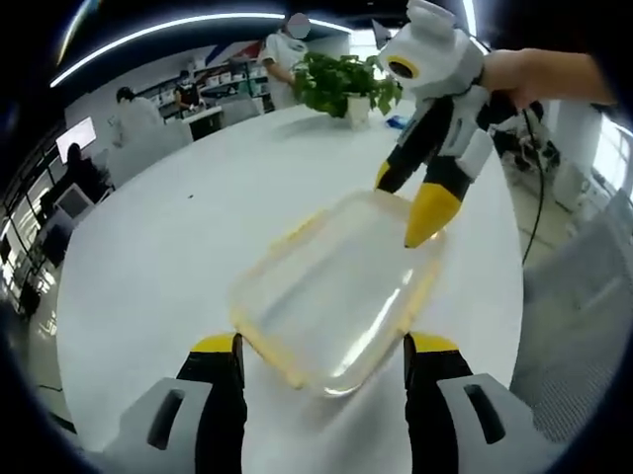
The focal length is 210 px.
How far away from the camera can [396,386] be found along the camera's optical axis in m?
0.13

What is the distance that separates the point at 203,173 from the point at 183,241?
0.27 metres

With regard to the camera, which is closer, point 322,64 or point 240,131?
point 322,64

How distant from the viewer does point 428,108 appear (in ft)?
0.49

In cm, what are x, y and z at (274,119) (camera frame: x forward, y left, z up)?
(85.3, 22.6, 54.8)

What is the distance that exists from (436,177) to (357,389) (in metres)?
0.17

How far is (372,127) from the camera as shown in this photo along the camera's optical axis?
0.64m

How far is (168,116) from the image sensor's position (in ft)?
9.48

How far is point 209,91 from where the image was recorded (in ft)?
10.63

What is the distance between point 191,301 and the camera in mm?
202

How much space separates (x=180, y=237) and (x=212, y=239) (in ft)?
0.23

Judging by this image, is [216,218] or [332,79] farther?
[332,79]

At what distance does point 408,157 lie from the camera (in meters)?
0.18

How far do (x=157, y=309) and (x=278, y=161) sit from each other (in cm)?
39.0

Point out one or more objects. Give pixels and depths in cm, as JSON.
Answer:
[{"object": "white round tabletop", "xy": [199, 197], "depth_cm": 37.5}]

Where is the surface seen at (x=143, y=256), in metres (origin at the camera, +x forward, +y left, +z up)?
(0.259, 0.305, -0.033)

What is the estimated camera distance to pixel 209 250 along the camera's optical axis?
0.856 ft

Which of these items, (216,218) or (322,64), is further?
(322,64)
